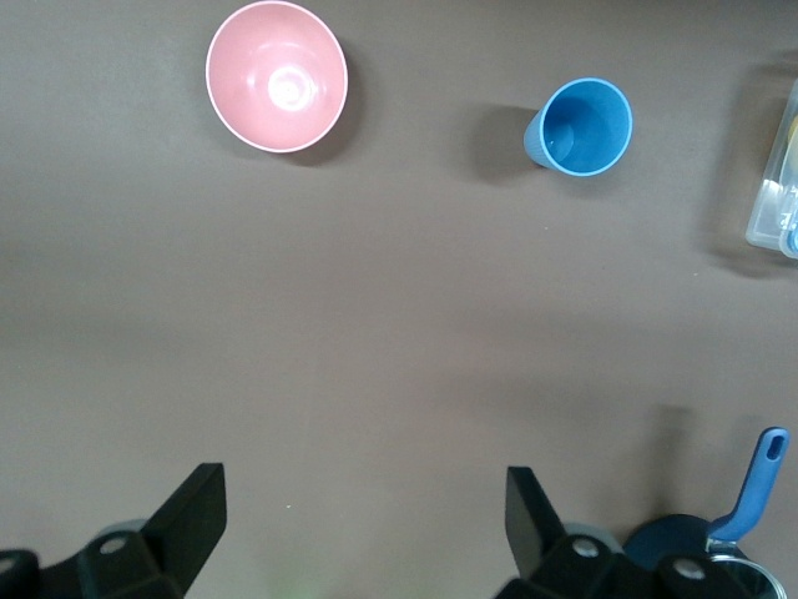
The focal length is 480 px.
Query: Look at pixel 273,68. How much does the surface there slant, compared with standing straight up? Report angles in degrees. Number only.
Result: 72
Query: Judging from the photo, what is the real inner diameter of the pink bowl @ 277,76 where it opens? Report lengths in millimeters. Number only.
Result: 125
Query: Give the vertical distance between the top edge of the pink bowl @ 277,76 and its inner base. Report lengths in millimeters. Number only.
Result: 42
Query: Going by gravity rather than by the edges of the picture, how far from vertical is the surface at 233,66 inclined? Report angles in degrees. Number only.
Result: 39
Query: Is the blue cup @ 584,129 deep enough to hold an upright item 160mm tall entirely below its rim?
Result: No
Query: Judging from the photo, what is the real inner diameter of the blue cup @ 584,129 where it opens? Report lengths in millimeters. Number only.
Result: 77
